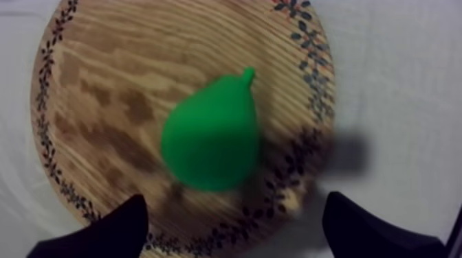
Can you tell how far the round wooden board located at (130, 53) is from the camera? 0.234 m.
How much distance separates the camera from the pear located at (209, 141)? 0.167 m.
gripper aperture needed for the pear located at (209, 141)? 0.065 m.
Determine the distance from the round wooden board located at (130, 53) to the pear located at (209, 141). 0.132 m.
